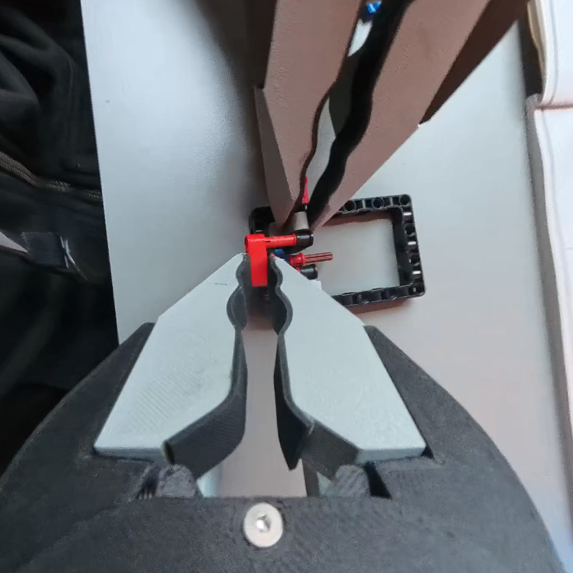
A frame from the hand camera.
From the camera's viewpoint, the closer of the surface at column 423, row 322 and the surface at column 359, row 96 is the surface at column 359, row 96.
The photo places the surface at column 568, row 88 at a depth of 20.8 cm.
Measured from the camera, the surface at column 322, row 399 is 7.4 cm away.
The camera is separated from the surface at column 364, row 343 by 9.1 cm.
The photo places the surface at column 249, row 456 at a depth of 17.3 cm.
The camera's distance to the surface at column 214, row 269 comes out to 17.0 cm.
The real-world distance between the surface at column 322, row 399 and the surface at column 364, row 343 is approximately 2.3 cm.
